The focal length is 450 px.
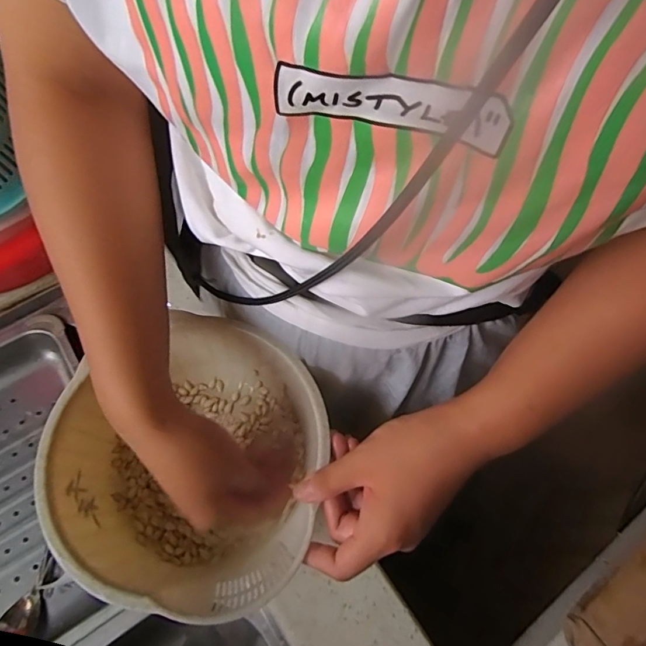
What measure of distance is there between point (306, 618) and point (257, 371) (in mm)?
214

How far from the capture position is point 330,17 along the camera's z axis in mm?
148

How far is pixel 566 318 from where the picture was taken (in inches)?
11.30

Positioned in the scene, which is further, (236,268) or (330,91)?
(236,268)

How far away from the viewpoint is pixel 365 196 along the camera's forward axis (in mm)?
215

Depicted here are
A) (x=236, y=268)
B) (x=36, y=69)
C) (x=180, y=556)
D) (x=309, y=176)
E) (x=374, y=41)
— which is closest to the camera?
(x=374, y=41)

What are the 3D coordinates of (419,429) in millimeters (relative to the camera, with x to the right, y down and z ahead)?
(64, 70, 296)

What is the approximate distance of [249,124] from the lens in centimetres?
19.5

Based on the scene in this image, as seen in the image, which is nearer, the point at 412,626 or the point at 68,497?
the point at 68,497

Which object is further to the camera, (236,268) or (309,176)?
(236,268)

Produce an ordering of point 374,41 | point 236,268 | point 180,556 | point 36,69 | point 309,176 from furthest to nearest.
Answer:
point 180,556, point 236,268, point 36,69, point 309,176, point 374,41

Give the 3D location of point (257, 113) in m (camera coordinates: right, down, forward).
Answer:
(-0.027, -0.086, 0.185)

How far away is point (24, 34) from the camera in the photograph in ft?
0.827

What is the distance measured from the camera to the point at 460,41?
0.149 metres

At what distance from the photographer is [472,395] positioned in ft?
0.970

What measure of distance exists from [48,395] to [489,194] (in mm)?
524

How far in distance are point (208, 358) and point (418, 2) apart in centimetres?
35.5

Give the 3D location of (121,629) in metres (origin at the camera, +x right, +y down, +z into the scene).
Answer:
(-0.182, 0.277, 0.407)

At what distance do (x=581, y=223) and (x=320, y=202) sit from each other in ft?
0.393

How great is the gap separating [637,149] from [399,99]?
0.280 ft

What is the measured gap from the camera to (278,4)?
149 millimetres

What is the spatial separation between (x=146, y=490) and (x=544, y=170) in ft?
1.292

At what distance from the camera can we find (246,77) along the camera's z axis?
172 millimetres
